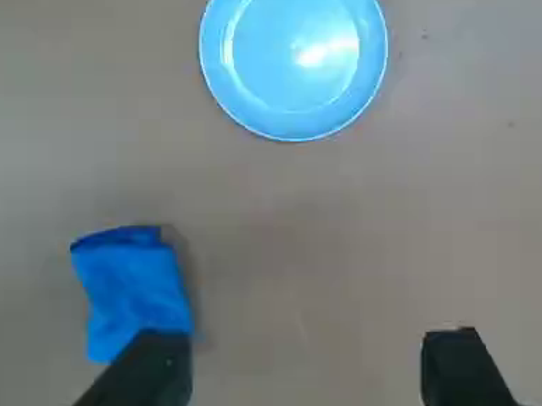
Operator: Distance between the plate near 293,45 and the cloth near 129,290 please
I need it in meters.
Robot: 0.323 meters
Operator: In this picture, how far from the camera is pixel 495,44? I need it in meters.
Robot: 0.556 meters
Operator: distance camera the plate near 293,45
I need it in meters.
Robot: 0.575 meters
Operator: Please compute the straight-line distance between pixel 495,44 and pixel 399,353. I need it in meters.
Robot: 0.374 meters
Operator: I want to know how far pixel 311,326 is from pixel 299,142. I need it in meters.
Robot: 0.219 meters
